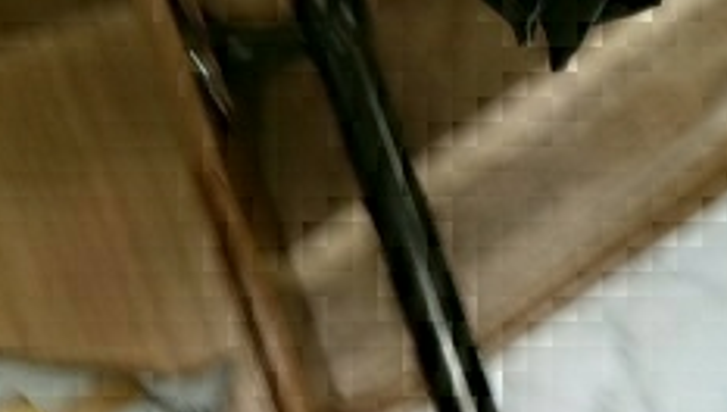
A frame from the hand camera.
Measure the black bar handle located at column 413, row 269 to the spot at column 223, row 357, straight line.
Answer:
4.0 inches
What's the camera's distance to the spot at column 622, row 163?
Answer:
16.2 inches
Is the black bar handle located at column 413, row 269 less than 6 inches away from where the picture was taken?
Answer:
no
What depth does the camera see the spot at column 725, row 254 at?
Answer:
16.4 inches
